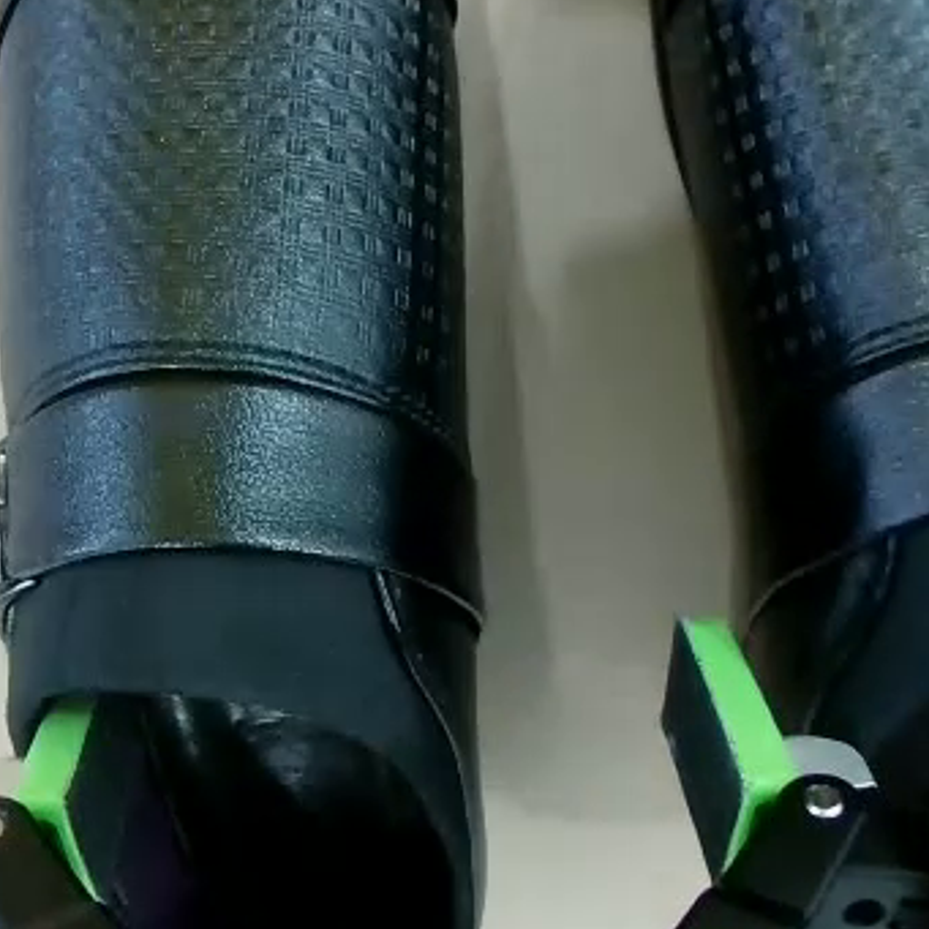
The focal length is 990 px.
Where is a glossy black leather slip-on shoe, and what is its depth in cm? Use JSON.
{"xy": [241, 518], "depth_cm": 11.5}
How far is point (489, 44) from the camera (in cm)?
18.2
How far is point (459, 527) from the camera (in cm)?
13.7
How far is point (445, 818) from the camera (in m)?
0.119
